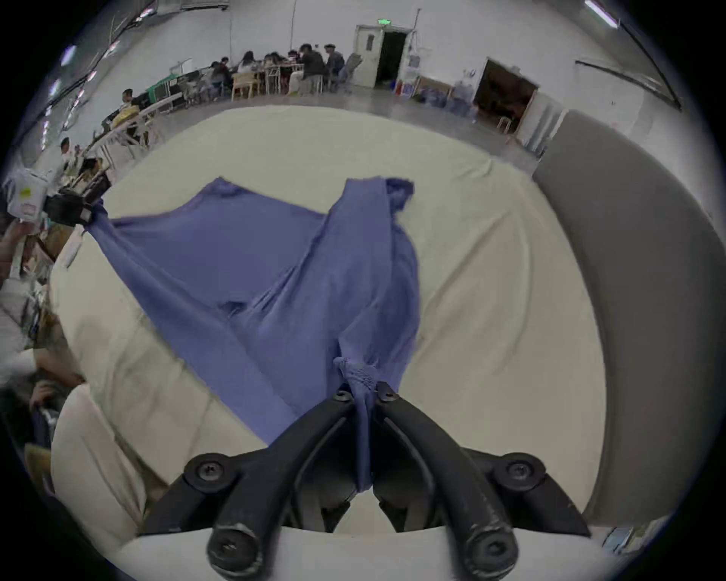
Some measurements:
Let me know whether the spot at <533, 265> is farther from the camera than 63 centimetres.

No

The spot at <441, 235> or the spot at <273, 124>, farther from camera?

The spot at <273, 124>

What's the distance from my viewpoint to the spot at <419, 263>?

36.0 centimetres

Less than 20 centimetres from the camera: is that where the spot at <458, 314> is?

No

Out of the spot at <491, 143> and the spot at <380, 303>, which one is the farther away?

The spot at <491, 143>

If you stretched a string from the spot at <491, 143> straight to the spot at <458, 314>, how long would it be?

452.1 centimetres

